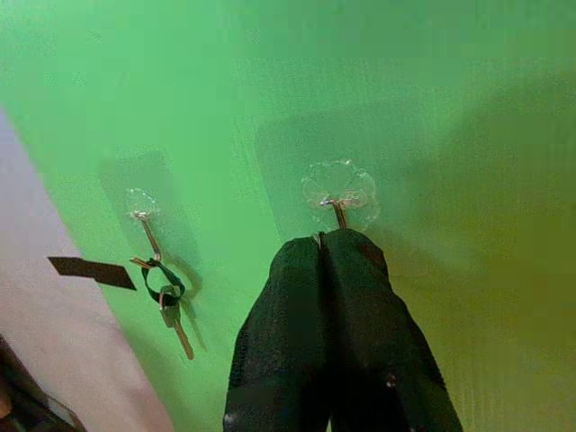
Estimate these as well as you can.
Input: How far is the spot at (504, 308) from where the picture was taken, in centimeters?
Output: Depth: 9.7 cm.
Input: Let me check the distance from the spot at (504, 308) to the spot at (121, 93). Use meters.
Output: Just about 0.150 m.
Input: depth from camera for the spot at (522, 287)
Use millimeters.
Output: It's 92 mm away.
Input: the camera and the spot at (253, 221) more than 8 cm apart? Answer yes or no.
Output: Yes
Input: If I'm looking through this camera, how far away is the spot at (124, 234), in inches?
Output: 7.5 in, roughly.
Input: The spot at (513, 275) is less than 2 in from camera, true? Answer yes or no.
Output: No
